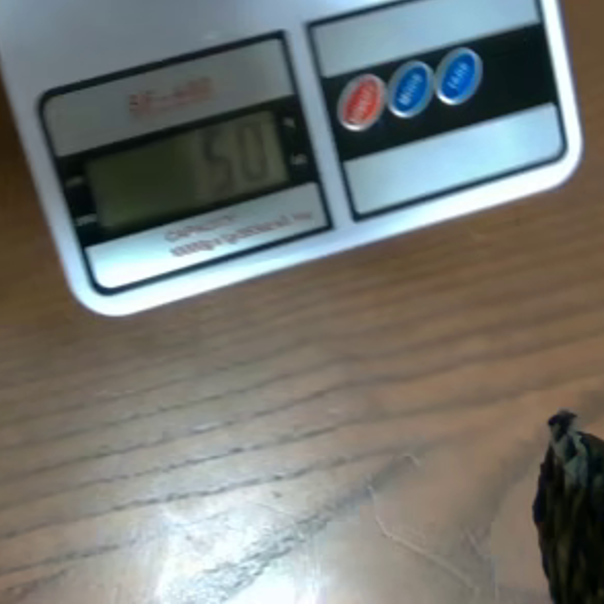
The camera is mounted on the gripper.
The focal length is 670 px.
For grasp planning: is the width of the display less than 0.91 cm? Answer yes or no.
no

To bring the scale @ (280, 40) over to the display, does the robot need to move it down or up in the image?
down

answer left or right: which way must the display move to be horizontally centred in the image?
right

